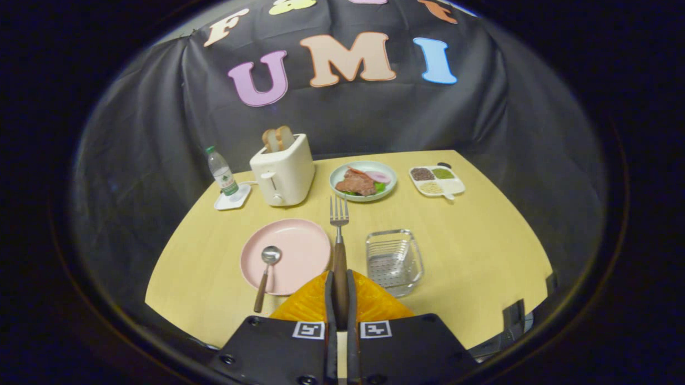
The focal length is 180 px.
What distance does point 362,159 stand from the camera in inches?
28.30

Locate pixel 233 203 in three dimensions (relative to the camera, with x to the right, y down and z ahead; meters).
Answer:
(-0.379, 0.041, 0.556)

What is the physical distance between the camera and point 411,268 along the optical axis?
0.275 m

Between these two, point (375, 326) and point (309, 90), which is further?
point (309, 90)

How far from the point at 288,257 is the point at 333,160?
0.514m

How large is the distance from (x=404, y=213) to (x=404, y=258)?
16.5 centimetres

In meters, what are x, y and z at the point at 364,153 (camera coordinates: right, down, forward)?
(0.100, -0.204, 0.816)

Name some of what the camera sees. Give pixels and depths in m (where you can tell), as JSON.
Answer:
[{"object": "pink plate", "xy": [300, 244], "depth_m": 0.384}, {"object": "wire cutlery holder", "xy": [394, 261]}, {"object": "fork", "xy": [338, 238]}, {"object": "spoon", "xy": [265, 274], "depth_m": 0.291}, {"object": "white toaster", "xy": [283, 172], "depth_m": 0.438}, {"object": "divided dish", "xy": [437, 181], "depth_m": 0.500}]

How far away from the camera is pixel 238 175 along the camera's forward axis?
76.4cm

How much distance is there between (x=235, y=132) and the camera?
73.3 cm

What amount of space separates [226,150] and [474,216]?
1.084 m

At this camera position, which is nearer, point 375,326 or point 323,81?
point 375,326

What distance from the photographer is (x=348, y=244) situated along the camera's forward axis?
0.378 meters

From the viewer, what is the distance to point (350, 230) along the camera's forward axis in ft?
1.350

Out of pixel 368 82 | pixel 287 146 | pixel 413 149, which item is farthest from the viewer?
pixel 413 149

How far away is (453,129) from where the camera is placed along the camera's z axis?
665 millimetres

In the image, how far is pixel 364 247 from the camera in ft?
1.201

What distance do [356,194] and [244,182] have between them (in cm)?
46.5
